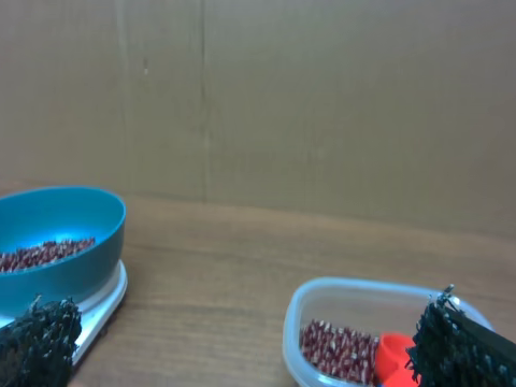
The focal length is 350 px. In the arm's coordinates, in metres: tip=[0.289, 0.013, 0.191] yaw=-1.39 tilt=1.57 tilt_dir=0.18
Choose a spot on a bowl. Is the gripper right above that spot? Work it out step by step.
Bowl: at (27, 254)
Going straight down, the gripper lands: below the picture
Error right in the picture ≈ -0.243 m
Error up in the picture ≈ 0.249 m
Picture right, in the arm's axes = (cos(yaw), sin(yaw)) = (cos(-1.39), sin(-1.39)) = (0.180, -0.984)
Picture up, in the arm's axes = (-sin(yaw), cos(yaw)) = (0.984, 0.180)
Move = error right × picture right + error up × picture up = -0.243 × (0.180, -0.984) + 0.249 × (0.984, 0.180) = (0.201, 0.284) m
Goal = tip + move = (0.289, 0.013) + (0.201, 0.284) = (0.490, 0.297) m
Distance to move = √(0.201² + 0.284²) = 0.348 m
Lined up (within 0.02 m)? 0.348 ≥ 0.02, so no
